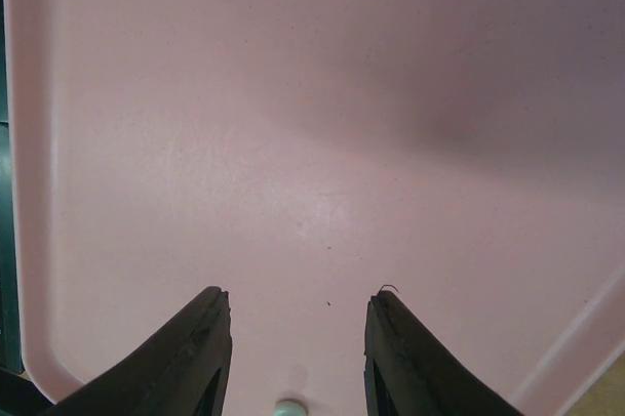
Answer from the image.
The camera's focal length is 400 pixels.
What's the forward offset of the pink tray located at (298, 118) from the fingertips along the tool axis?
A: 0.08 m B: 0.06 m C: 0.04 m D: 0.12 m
B
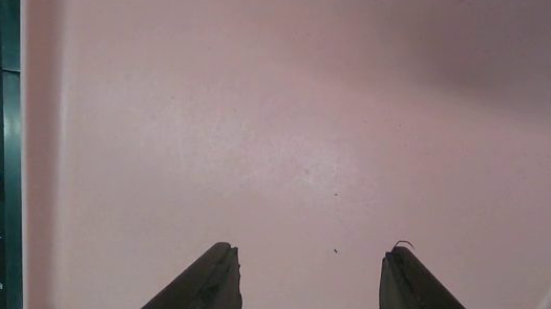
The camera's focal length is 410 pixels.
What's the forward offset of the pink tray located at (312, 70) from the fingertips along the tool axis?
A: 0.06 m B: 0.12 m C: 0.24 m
A
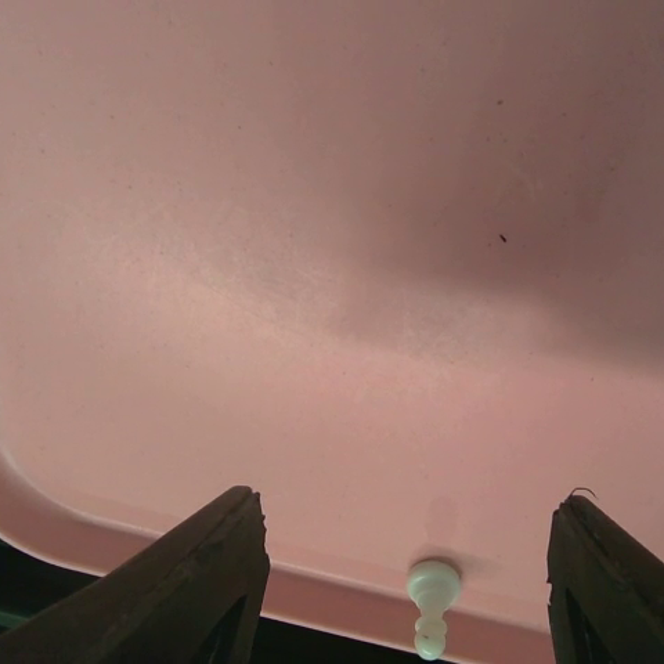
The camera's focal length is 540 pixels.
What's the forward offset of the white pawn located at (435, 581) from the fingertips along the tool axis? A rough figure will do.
0.04 m
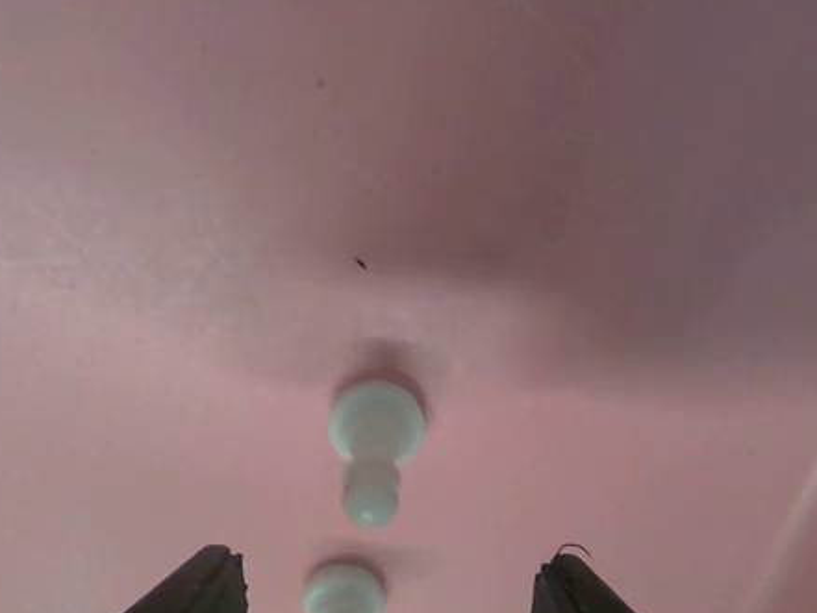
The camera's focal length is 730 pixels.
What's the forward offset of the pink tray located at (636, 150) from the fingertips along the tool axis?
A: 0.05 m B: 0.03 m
B
